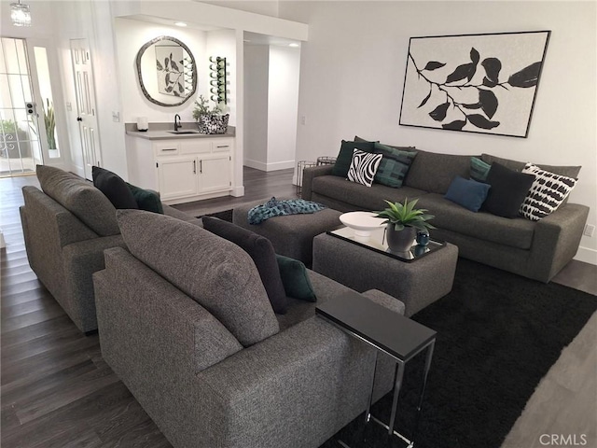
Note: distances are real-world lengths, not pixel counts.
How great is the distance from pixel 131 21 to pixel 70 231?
3756 mm

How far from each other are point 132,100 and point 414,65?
3.57 metres

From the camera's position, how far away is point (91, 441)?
1.69 m

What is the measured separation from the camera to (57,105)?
20.9 ft

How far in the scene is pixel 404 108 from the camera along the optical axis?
4891 mm

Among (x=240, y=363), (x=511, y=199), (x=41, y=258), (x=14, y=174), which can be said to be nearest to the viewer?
(x=240, y=363)

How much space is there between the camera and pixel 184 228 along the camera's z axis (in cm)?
155

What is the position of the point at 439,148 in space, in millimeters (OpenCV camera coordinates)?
(1647, -875, 4676)

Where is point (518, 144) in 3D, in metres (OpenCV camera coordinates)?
(2.22, -0.81, 4.06)

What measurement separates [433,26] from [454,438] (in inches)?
168

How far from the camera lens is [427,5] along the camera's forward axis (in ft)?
14.8

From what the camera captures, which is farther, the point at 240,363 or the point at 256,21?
the point at 256,21

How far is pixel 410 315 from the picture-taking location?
270cm

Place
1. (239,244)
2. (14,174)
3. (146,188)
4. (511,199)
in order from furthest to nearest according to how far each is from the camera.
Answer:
(14,174), (146,188), (511,199), (239,244)

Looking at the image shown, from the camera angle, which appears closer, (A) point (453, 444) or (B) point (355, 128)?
(A) point (453, 444)

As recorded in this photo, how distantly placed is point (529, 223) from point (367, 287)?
5.44 feet

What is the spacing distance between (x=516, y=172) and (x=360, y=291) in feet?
6.26

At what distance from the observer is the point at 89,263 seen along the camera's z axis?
86.8 inches

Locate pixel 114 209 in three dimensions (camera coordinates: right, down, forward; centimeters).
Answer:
(-108, -9, 236)

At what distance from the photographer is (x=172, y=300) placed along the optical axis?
139 centimetres

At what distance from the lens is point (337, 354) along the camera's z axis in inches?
57.3

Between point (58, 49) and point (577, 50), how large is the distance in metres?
6.73
